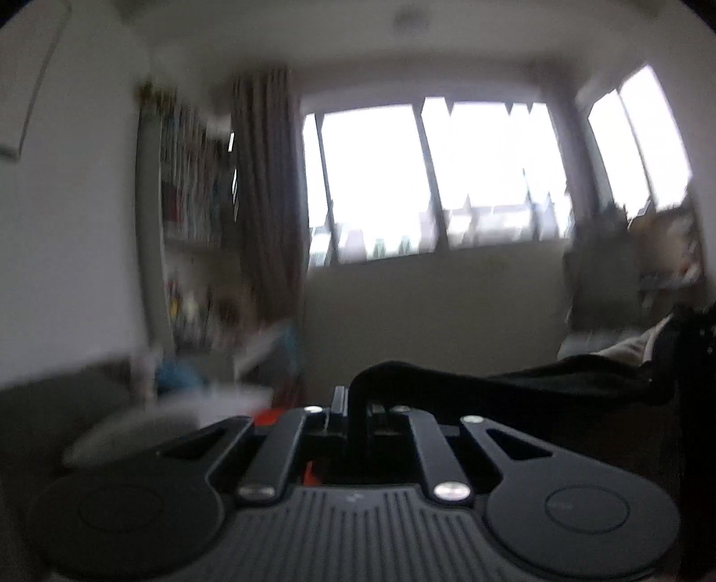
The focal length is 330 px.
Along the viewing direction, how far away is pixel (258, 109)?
198.9 centimeters.
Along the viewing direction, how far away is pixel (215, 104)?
202.3 centimeters.
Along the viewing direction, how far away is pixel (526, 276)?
227.7 centimeters.
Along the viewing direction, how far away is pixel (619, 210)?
174.9 centimeters.
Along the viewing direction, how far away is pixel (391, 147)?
226.8 centimeters.
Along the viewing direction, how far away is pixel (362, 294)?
231.0 centimeters.
